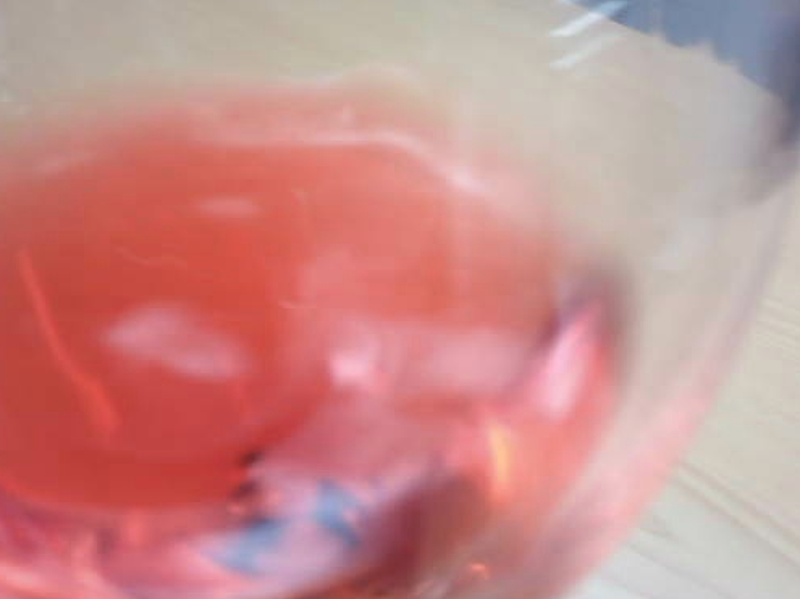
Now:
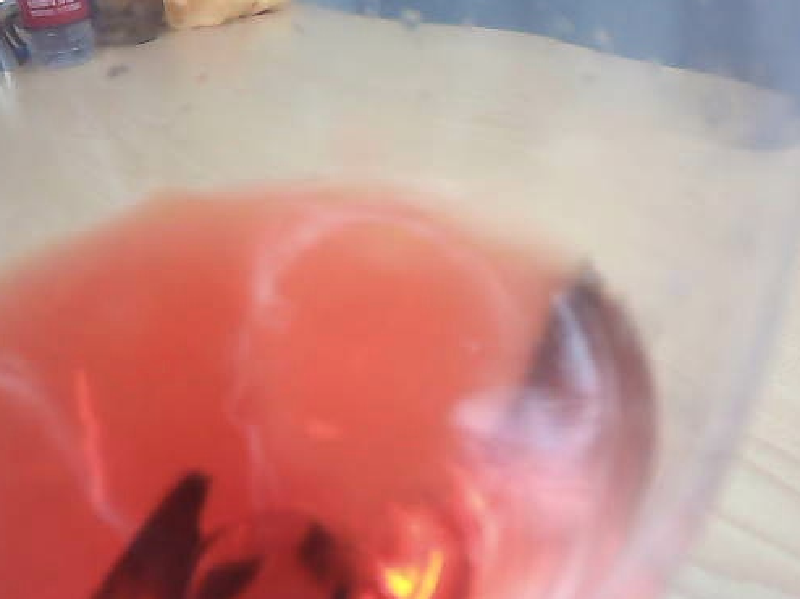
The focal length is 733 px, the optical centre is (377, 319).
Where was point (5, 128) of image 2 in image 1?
out of view
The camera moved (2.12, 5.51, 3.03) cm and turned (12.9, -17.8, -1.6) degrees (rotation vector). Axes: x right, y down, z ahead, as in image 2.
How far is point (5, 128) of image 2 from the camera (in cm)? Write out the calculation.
In image 1: out of view, so can't triangulate
Depth by eye ≈ 60.5 cm
